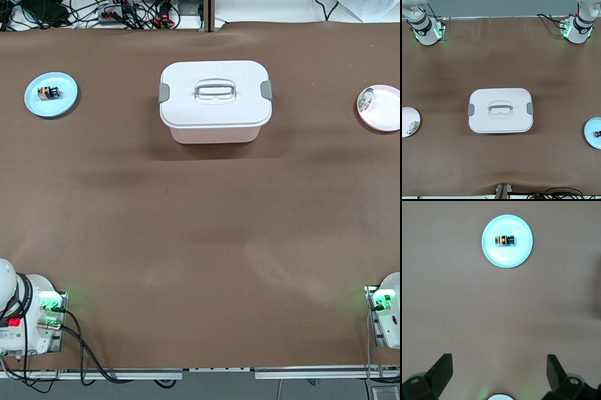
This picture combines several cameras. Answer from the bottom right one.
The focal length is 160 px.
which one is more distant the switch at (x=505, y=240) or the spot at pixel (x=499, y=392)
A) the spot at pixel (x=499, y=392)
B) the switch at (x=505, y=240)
A

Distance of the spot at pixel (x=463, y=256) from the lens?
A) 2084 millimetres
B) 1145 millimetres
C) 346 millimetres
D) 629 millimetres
D

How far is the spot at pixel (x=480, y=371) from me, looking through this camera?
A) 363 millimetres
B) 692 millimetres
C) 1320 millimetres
B

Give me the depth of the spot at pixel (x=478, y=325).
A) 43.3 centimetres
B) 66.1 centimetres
B

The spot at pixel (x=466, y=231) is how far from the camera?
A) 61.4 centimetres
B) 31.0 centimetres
A

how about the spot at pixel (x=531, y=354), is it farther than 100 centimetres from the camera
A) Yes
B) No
B

